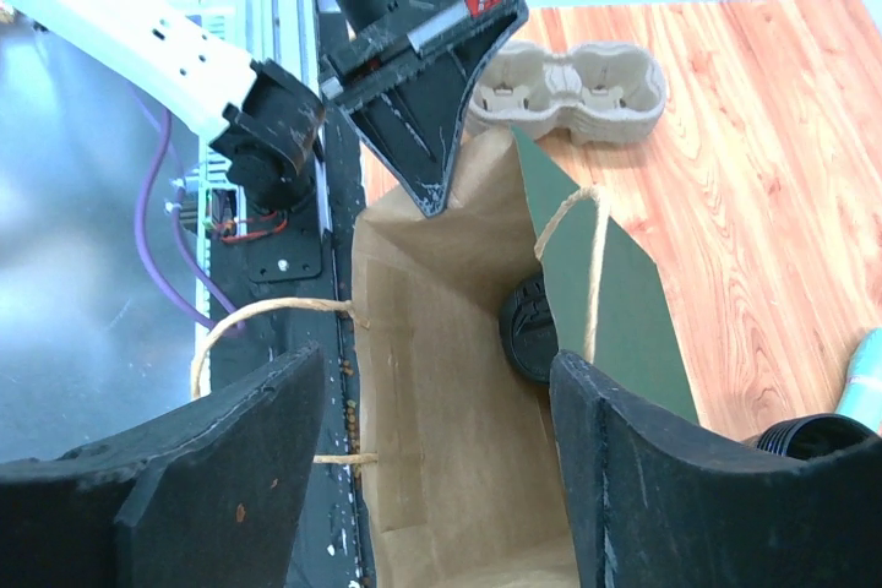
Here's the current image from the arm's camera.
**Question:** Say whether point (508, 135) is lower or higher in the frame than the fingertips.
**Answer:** higher

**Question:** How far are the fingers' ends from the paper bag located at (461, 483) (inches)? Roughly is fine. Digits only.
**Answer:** 8

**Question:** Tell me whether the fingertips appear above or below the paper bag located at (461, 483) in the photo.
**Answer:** above

